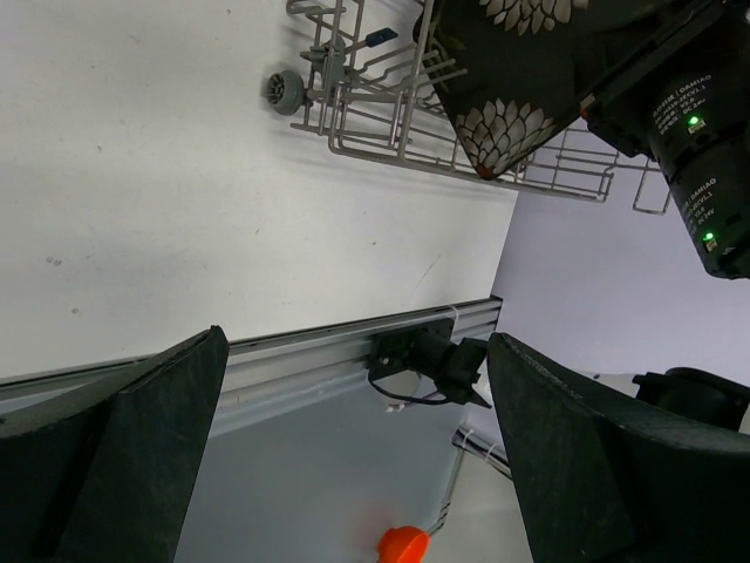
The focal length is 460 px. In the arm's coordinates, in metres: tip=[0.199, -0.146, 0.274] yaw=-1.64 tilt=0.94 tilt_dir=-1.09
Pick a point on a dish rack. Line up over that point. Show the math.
Dish rack: pixel (376, 108)
Going straight down, the gripper lands at: (69, 197)
Error right in the image ≈ 0.307 m
Error up in the image ≈ 0.040 m
Image right, in the arm's axes = (cos(yaw), sin(yaw)) = (cos(-1.64), sin(-1.64)) = (-0.069, -0.998)
Image up, in the arm's axes = (-sin(yaw), cos(yaw)) = (0.998, -0.069)
Move = error right × image right + error up × image up = 0.307 × (-0.069, -0.998) + 0.040 × (0.998, -0.069) = (0.019, -0.309) m
Goal = tip + move = (0.199, -0.146) + (0.019, -0.309) = (0.218, -0.455) m
Distance to move = √(0.019² + (-0.309)²) = 0.310 m
Lined up to begin with (within 0.02 m)? 0.310 ≥ 0.02, so no
